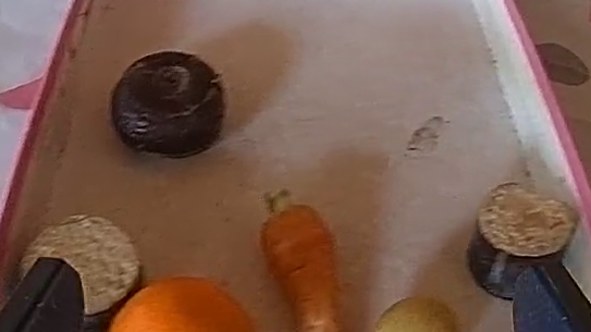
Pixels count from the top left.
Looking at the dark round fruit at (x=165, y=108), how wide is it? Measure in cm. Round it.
About 4 centimetres.

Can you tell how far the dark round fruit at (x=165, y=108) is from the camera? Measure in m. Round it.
About 0.23 metres.

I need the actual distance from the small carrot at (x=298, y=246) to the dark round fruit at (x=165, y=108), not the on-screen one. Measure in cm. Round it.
About 7 centimetres.

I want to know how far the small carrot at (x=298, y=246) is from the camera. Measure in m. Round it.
About 0.20 metres.

